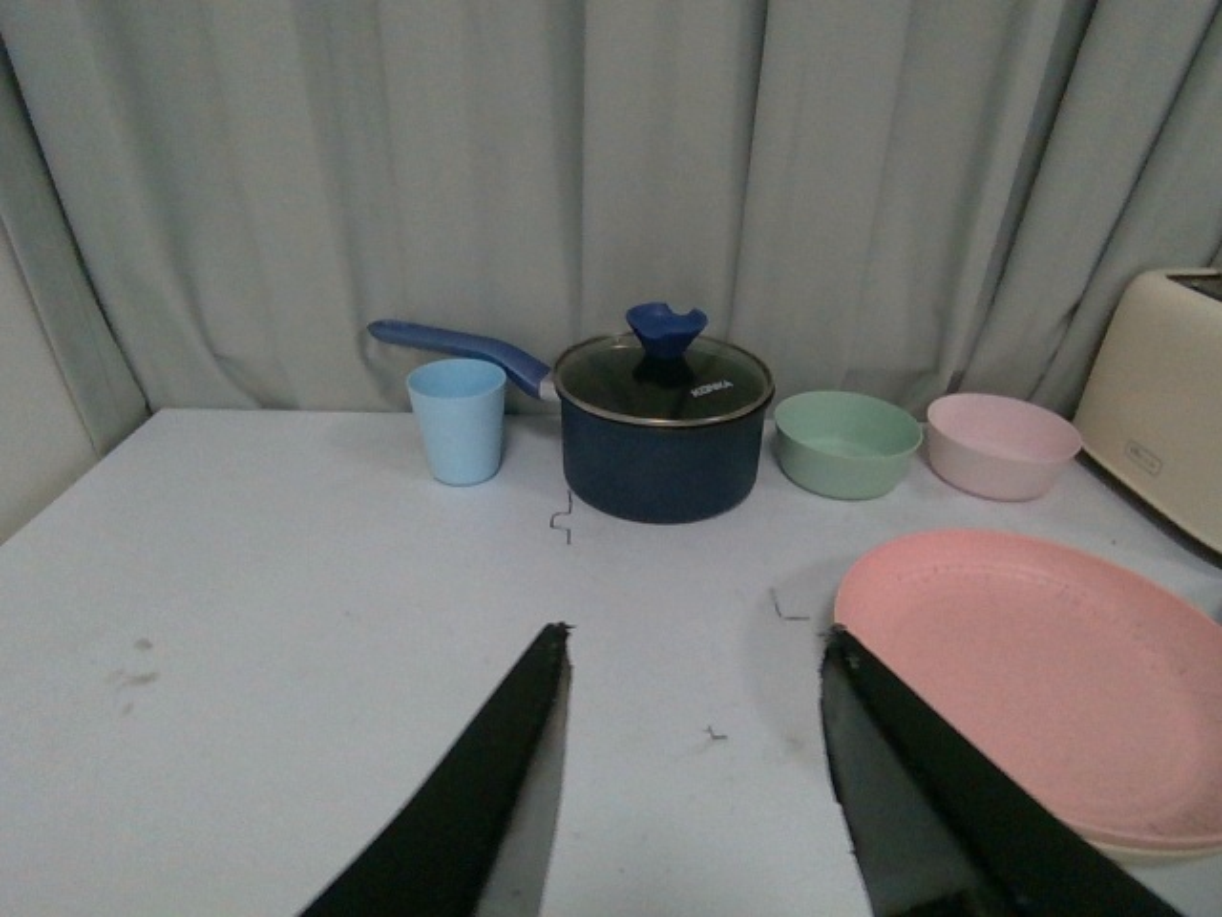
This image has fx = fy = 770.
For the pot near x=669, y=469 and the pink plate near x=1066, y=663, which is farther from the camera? The pot is more distant.
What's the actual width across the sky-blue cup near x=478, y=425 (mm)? Best guess: 64 mm.
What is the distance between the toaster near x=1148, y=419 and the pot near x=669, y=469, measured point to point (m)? About 0.389 m apart.
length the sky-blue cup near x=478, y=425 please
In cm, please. It measures roughly 10.1 cm.
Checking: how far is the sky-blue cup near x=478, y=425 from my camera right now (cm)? 58.5 cm from the camera.
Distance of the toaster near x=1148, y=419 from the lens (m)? About 0.596 m from the camera.
